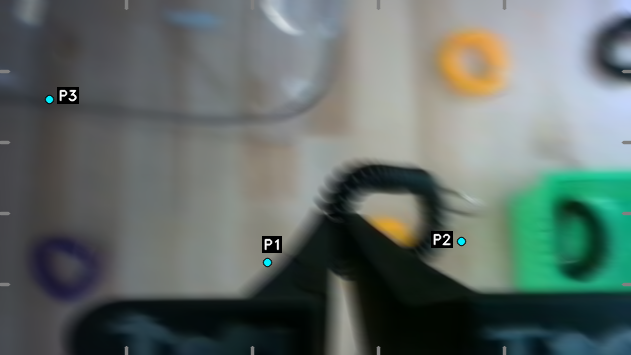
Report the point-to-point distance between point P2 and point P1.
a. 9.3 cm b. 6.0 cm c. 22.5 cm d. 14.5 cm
d
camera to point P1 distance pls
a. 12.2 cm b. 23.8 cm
b
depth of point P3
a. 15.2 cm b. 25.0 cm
b
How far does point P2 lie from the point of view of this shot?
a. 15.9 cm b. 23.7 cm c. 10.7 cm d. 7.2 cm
b
